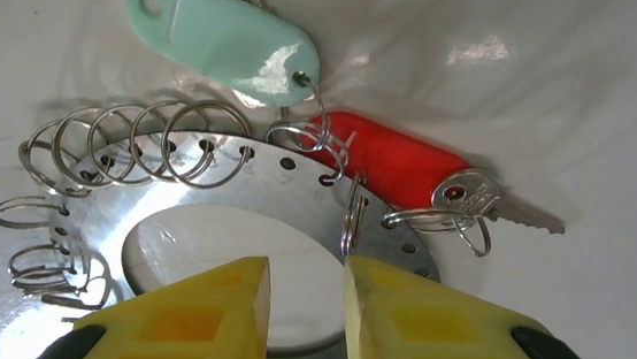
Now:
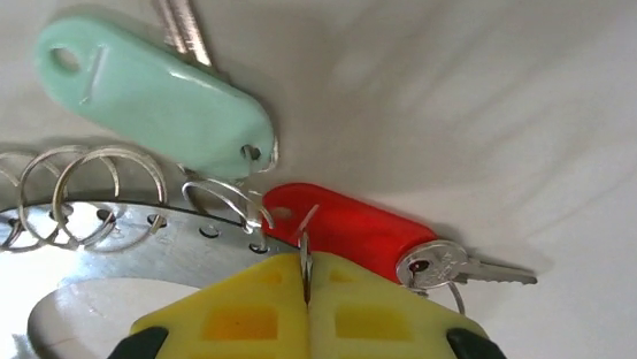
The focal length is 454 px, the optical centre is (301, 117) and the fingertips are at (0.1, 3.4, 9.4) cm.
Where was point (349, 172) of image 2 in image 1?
[386, 101]
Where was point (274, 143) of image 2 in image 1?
[319, 70]
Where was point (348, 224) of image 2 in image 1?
[389, 153]
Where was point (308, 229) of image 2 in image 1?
[352, 155]
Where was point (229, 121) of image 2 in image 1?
[280, 51]
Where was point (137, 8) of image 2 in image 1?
out of view
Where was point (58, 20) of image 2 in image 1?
out of view
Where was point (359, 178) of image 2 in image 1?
[396, 107]
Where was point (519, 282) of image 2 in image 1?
[547, 230]
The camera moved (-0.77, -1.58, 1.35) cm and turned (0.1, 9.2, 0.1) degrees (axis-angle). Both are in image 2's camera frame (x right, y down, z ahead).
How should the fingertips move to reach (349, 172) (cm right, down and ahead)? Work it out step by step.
In image 1: (386, 101)
Lens distortion: small
Without the rotation = (386, 101) rotated by (-0.1, -9.2, -0.1) degrees = (312, 102)
Parallax in y = 102 − 172 = -70 px
Pixels from centre = 102 − 117 = -15 px
Depth = (focal length × move down − pixels from centre × move ahead) / parallax = (454 × (-1.58) − (-15) × 1.35) / (-70) = (-717.32 − (-20.25)) / (-70) = -697.07 / (-70) = 10.0 cm
Right of the camera = (x − centre x) × depth / focal length = (349 − 301) × 10.0 / 454 = 1.1 cm
Down from the camera = (y − centre y) × depth / focal length = (172 − 117) × 10.0 / 454 = 1.2 cm
From the fingertips = (right, down, depth) − fingertips = (1.1, 1.2, 10.0) − (0.1, 3.4, 9.4) = (1.0, -2.2, 0.6) cm
Would the fingertips close on that exact spot? maybe
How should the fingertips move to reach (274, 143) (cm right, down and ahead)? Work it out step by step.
In image 1: (319, 70)
Lens distortion: small
Without the rotation = (319, 70) rotated by (-0.1, -9.2, -0.1) degrees = (246, 71)
Parallax in y = 71 − 143 = -72 px
Pixels from centre = 71 − 117 = -46 px
Depth = (focal length × move down − pixels from centre × move ahead) / parallax = (454 × (-1.58) − (-46) × 1.35) / (-72) = (-717.32 − (-62.1)) / (-72) = -655.22 / (-72) = 9.1 cm
Right of the camera = (x − centre x) × depth / focal length = (274 − 301) × 9.1 / 454 = -0.5 cm
Down from the camera = (y − centre y) × depth / focal length = (143 − 117) × 9.1 / 454 = 0.5 cm
From the fingertips = (right, down, depth) − fingertips = (-0.5, 0.5, 9.1) − (0.1, 3.4, 9.4) = (-0.6, -2.9, -0.3) cm
Would the fingertips close on that exact spot? no
